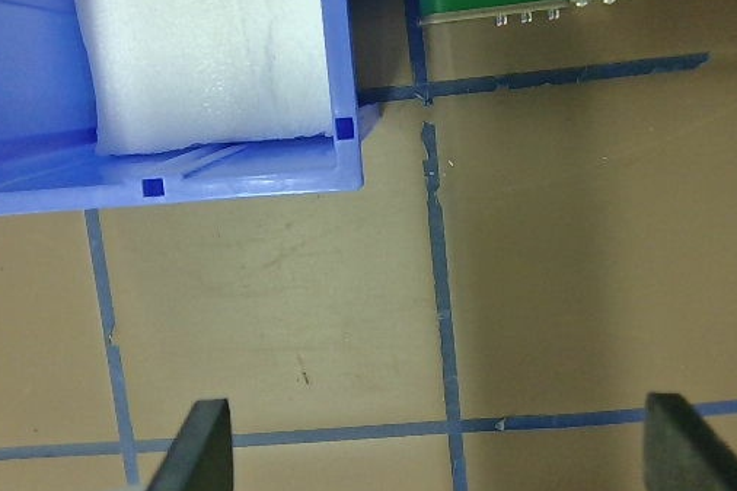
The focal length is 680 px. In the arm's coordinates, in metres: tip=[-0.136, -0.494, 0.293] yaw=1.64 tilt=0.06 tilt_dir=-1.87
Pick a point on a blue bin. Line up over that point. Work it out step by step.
Blue bin: pixel (12, 57)
Spot straight below the gripper: (426, 213)
Error right in the picture ≈ -0.221 m
Error up in the picture ≈ 0.105 m
Picture right, in the arm's axes = (cos(yaw), sin(yaw)) = (cos(1.64), sin(1.64)) = (-0.069, 0.998)
Picture up, in the arm's axes = (-sin(yaw), cos(yaw)) = (-0.998, -0.069)
Move = error right · picture right + error up · picture up = -0.221 · (-0.069, 0.998) + 0.105 · (-0.998, -0.069) = (-0.090, -0.228) m
Goal = tip + move = (-0.136, -0.494) + (-0.090, -0.228) = (-0.226, -0.722) m
Distance to move = √((-0.090)² + (-0.228)²) = 0.245 m
Already lined up (within 0.02 m)? 0.245 ≥ 0.02, so no
